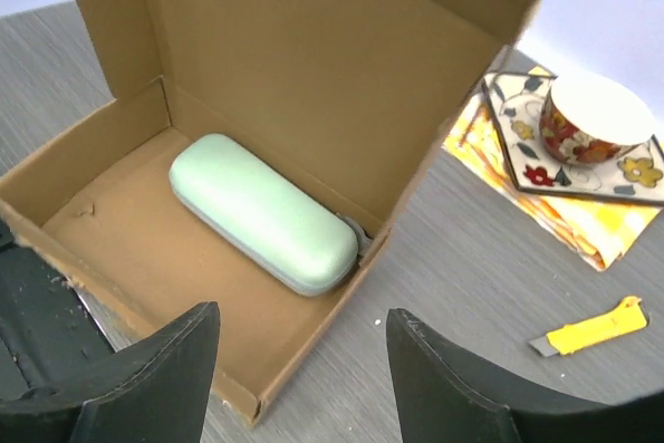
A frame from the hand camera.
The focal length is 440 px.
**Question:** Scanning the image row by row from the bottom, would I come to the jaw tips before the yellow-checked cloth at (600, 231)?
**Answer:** Yes.

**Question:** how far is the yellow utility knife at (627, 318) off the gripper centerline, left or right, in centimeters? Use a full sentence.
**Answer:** Compared with the fingertips, the yellow utility knife at (627, 318) sits off to the side by 31.4 cm right.

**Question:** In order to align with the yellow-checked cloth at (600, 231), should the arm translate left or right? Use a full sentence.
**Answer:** Aligning the TCP with the yellow-checked cloth at (600, 231) requires a shift to the right.

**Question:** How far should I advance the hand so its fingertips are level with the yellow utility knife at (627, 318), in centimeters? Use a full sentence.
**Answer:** Along the tool axis, the yellow utility knife at (627, 318) sits beyond the tool tip by 15.2 cm.

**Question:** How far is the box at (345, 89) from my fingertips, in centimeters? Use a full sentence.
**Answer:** The straight-line distance between the gripper tips and the box at (345, 89) is 18.8 cm.

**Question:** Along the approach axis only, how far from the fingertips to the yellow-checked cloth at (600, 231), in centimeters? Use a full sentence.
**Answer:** Only counting the approach direction, the yellow-checked cloth at (600, 231) is forward of the fingertip plane by 24.4 cm.

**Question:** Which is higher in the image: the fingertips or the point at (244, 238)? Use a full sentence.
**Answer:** The point at (244, 238) is higher in the image.

